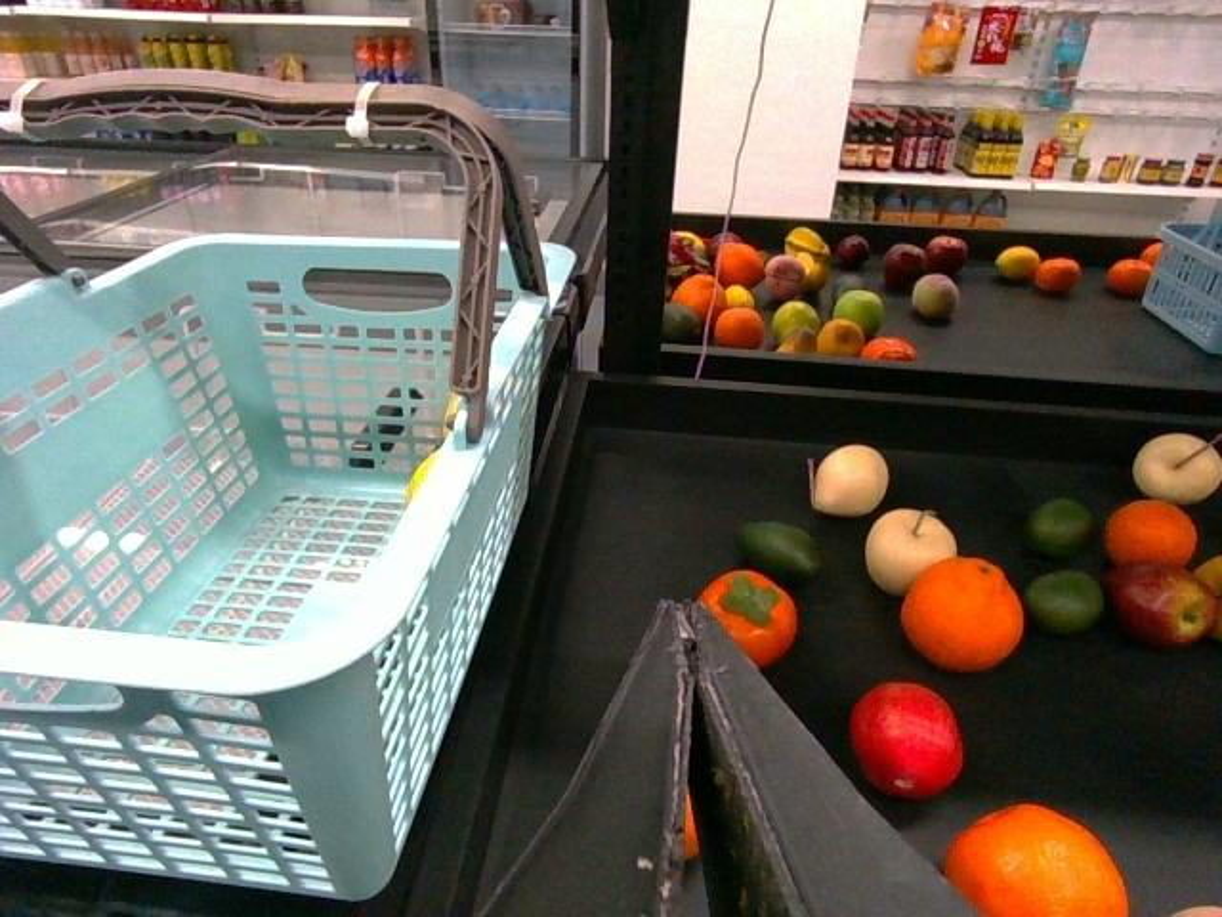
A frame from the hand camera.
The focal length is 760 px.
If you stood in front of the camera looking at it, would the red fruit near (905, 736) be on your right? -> No
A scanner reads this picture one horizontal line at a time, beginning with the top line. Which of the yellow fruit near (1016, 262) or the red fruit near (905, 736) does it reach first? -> The yellow fruit
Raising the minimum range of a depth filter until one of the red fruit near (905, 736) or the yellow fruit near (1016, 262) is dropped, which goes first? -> The red fruit
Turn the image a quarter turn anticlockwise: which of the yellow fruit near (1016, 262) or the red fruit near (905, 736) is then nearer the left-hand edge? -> The yellow fruit
